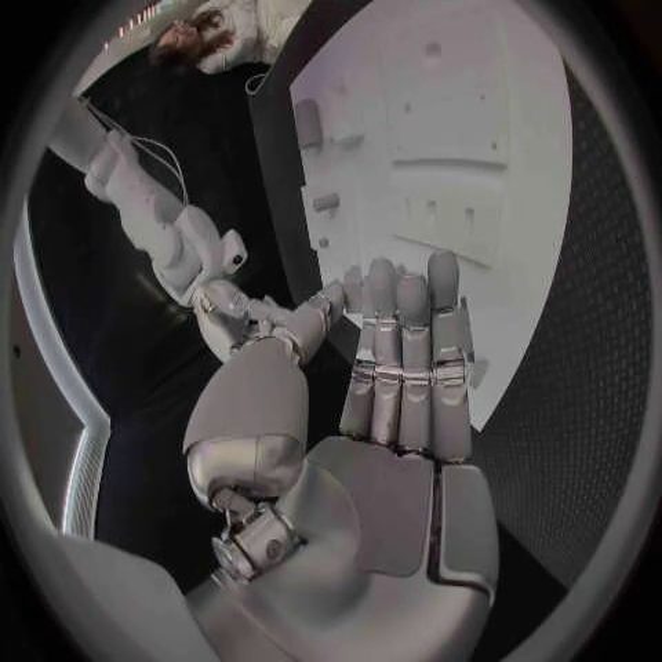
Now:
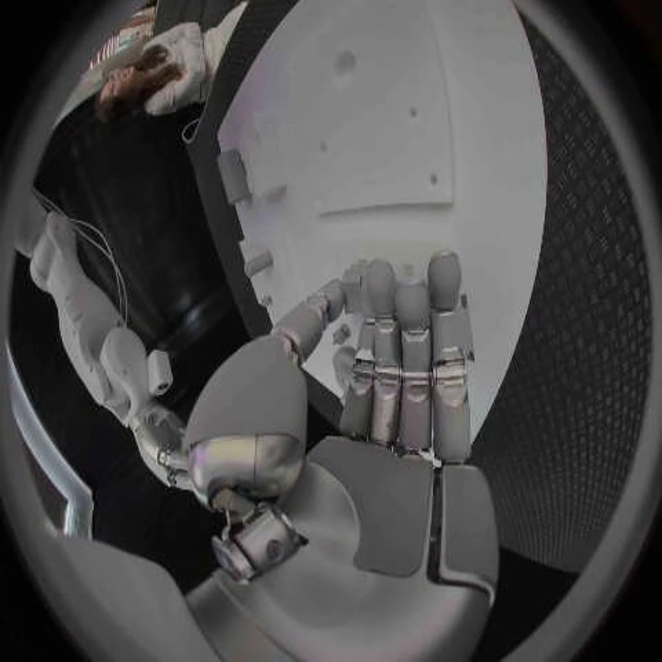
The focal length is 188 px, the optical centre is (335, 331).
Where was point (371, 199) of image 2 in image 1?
[444, 153]
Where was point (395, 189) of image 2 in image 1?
[463, 149]
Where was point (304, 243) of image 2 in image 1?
[374, 187]
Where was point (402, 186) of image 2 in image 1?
[469, 147]
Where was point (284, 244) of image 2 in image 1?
[353, 188]
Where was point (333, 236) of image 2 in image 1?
[404, 182]
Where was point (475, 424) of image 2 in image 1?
[509, 373]
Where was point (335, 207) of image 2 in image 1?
[411, 157]
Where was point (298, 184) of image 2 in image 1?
[376, 135]
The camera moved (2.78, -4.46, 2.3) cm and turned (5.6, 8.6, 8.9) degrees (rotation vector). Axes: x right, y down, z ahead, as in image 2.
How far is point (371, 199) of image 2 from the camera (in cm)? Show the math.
In image 1: (444, 153)
Lens distortion: too large to triangulate
Estimated depth ≈ 10.8 cm
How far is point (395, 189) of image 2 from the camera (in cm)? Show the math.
In image 1: (463, 149)
Lens distortion: too large to triangulate
Estimated depth ≈ 9.5 cm
